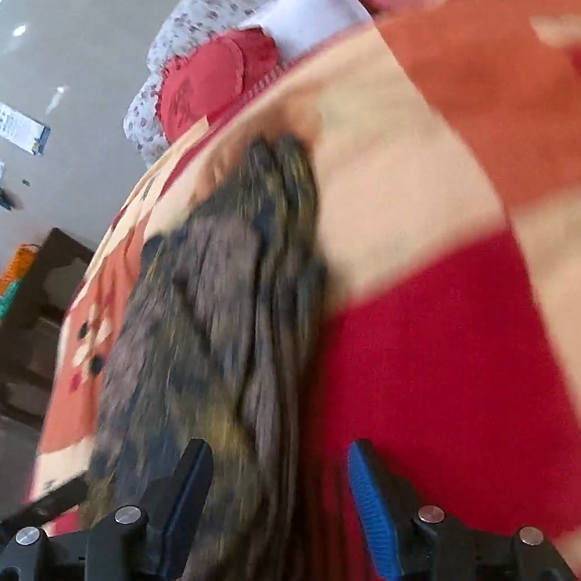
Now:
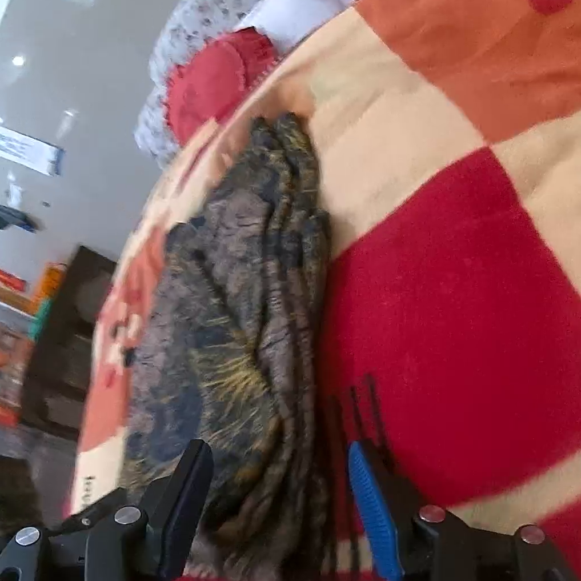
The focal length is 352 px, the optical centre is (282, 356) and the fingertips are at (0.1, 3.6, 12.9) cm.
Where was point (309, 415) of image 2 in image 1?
[293, 487]
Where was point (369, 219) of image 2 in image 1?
[370, 276]
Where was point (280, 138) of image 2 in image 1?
[280, 163]
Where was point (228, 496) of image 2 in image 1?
[210, 562]
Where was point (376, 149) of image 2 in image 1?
[385, 196]
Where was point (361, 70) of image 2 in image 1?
[377, 102]
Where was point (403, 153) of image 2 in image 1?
[413, 206]
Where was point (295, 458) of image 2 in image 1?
[275, 530]
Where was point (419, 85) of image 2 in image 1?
[439, 132]
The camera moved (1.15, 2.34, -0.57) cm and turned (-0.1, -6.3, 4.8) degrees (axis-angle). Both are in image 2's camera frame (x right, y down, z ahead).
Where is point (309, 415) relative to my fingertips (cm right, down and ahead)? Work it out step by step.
Same point in image 1: (293, 487)
Lens distortion: too large to triangulate
Estimated depth ≈ 13.5 cm
Right of the camera = (x - centre x) × depth / focal length = (309 - 282) × 13.5 / 352 = 1.0 cm
Down from the camera = (y - centre y) × depth / focal length = (415 - 356) × 13.5 / 352 = 2.3 cm
From the fingertips = (right, down, depth) - fingertips = (1.0, 2.3, 13.5) - (0.1, 3.6, 12.9) = (0.9, -1.3, 0.6) cm
Between the fingers? maybe
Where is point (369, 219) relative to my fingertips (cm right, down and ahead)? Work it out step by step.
Same point in image 1: (370, 276)
Lens distortion: too large to triangulate
Estimated depth ≈ 14.9 cm
Right of the camera ≈ 4.0 cm
Down from the camera ≈ -6.3 cm
From the fingertips = (right, down, depth) - fingertips = (4.0, -6.3, 14.9) - (0.1, 3.6, 12.9) = (3.9, -9.9, 2.0) cm
Between the fingers? no
